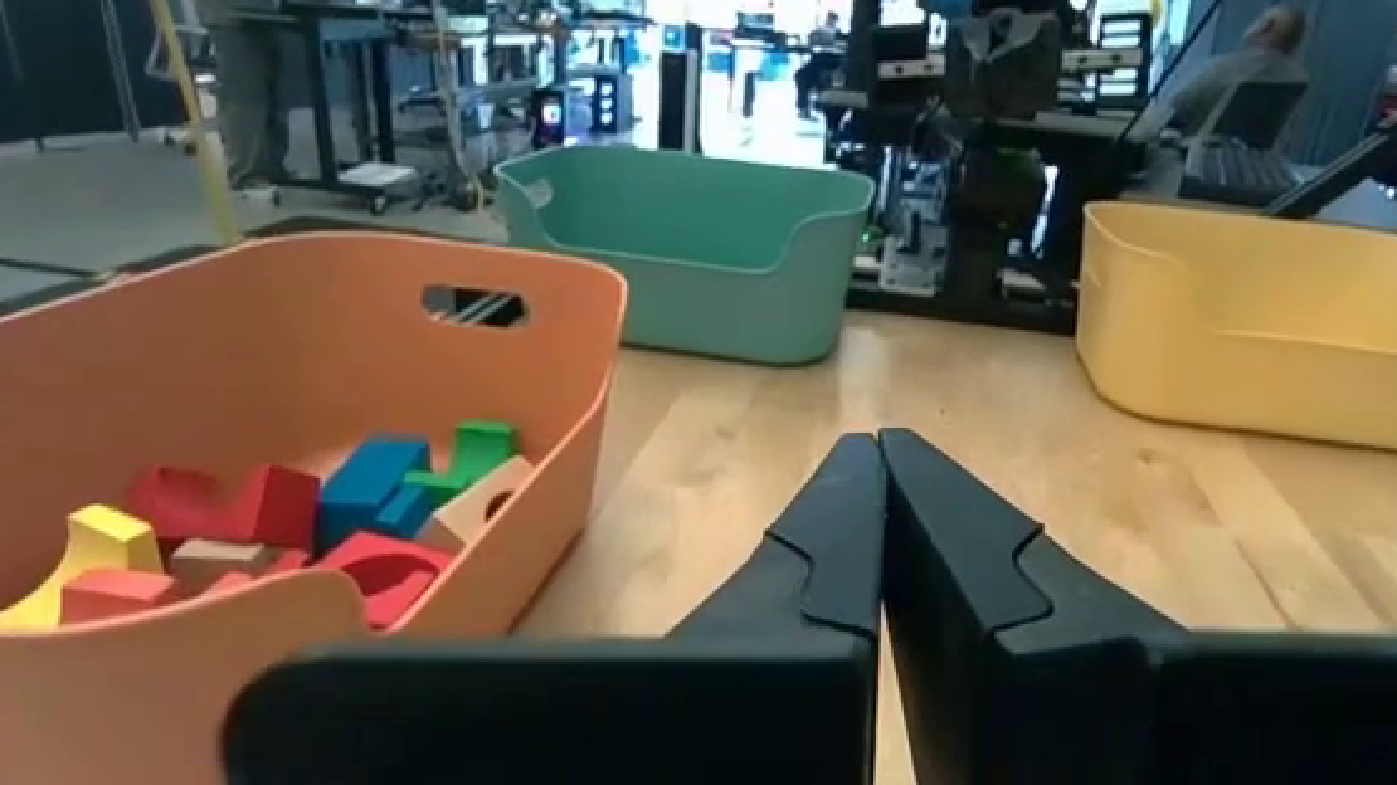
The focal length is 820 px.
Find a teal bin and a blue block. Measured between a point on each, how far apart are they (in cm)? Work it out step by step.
Teal bin: at (726, 232), depth ≈ 72.5 cm
Blue block: at (391, 456), depth ≈ 38.4 cm
Gap in the image plane ≈ 19.9 cm
Depth gap = 72.5 − 38.4 = 34.1 cm
Straight-line distance = √(gap in the image plane² + depth gap²) = √(19.9² + 34.1²) = 39.5 cm
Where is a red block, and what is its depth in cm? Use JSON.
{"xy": [268, 517], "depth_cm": 31.6}
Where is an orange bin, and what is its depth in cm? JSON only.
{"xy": [268, 353], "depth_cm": 38.9}
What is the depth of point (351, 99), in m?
4.19
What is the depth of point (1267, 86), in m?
3.35
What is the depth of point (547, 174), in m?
0.68
